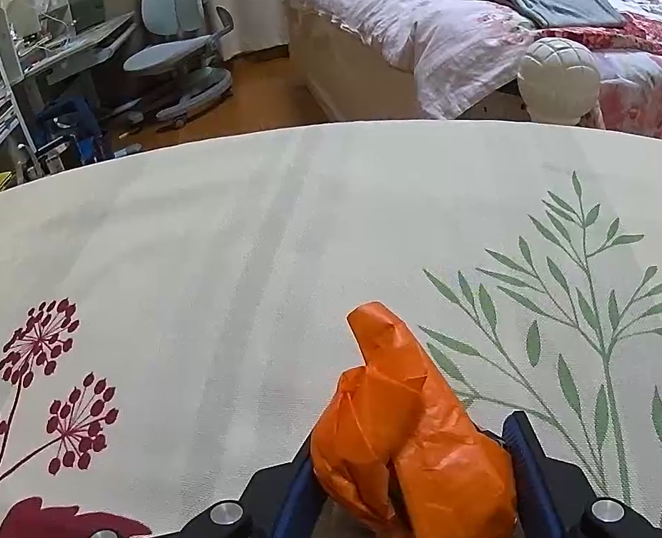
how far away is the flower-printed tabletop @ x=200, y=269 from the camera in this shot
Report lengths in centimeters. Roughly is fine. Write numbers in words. nineteen centimetres
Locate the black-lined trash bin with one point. can't see any black-lined trash bin
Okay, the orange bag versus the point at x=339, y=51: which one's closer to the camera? the orange bag
